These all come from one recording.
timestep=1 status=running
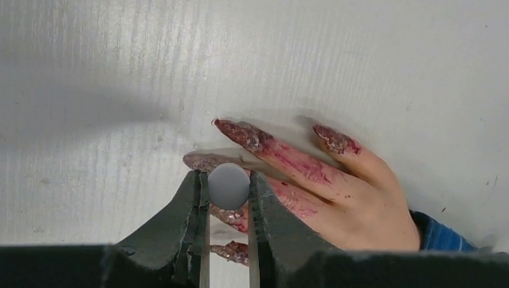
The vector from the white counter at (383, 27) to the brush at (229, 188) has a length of 157mm.
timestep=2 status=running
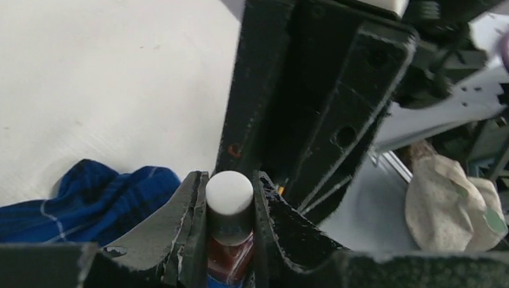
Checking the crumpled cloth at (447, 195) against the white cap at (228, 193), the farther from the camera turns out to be the crumpled cloth.
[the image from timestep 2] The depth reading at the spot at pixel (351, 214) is 698mm.
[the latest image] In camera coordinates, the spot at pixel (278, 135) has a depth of 198mm.
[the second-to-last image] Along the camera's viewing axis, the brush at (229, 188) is 127mm out.
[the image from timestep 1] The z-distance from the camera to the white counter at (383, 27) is 227mm.
